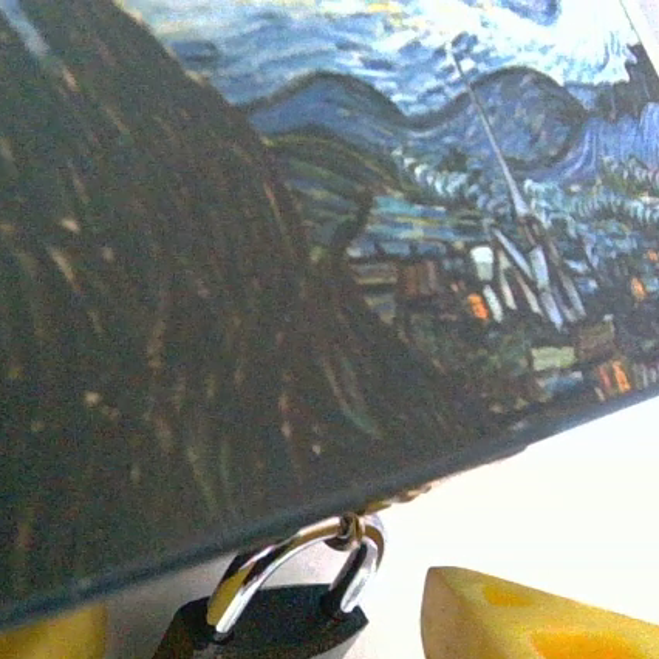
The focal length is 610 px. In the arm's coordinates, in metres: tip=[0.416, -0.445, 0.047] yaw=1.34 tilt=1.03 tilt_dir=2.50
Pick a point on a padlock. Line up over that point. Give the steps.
Padlock: at (243, 658)
Spot straight below the gripper: (262, 603)
Error right in the picture: about -0.004 m
Error up in the picture: about -0.008 m
Picture right, in the arm's axes = (cos(yaw), sin(yaw)) = (cos(1.34), sin(1.34)) = (0.229, 0.973)
Picture up, in the arm's axes = (-sin(yaw), cos(yaw)) = (-0.973, 0.229)
Move = error right * picture right + error up * picture up = -0.004 * (0.229, 0.973) + (-0.008) * (-0.973, 0.229) = (0.007, -0.006) m
Target = tip + move = (0.416, -0.445) + (0.007, -0.006) = (0.423, -0.451) m
Distance to move = sqrt(0.007^2 + (-0.006)^2) = 0.009 m
Already lined up (within 0.02 m)? 0.009 < 0.02, so yes
